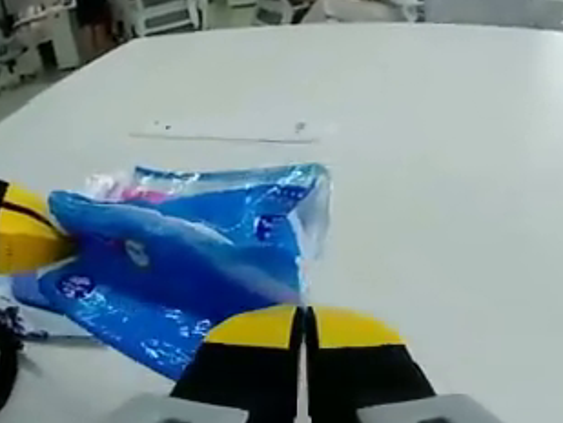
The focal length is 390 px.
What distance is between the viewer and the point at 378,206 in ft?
1.168

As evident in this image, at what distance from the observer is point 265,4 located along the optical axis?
89.36 inches

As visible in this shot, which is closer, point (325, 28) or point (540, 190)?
point (540, 190)

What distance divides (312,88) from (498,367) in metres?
0.490

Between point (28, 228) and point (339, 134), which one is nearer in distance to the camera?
point (28, 228)

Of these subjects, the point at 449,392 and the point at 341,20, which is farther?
the point at 341,20

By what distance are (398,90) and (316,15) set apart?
1.606m

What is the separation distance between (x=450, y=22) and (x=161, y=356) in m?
1.487

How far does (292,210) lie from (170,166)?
13.27 inches

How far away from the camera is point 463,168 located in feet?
1.241

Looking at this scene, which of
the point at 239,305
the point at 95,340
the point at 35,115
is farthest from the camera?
the point at 35,115

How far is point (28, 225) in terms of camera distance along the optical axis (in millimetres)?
156

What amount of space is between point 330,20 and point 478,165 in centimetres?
179.0

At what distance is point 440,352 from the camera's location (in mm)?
232

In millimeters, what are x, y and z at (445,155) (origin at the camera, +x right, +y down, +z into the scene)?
(183, -57, 400)

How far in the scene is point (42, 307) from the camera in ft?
0.946

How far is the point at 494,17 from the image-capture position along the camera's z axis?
3.824ft

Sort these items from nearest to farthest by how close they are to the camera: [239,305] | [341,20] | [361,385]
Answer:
[361,385]
[239,305]
[341,20]

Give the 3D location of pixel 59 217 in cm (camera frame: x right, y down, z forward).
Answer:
(-10.9, 0.8, 16.7)

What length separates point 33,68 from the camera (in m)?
3.903

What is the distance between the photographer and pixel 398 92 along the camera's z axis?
0.542 m

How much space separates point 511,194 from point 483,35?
1.976 feet

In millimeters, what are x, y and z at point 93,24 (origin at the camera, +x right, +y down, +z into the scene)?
(-1854, -1704, 3062)
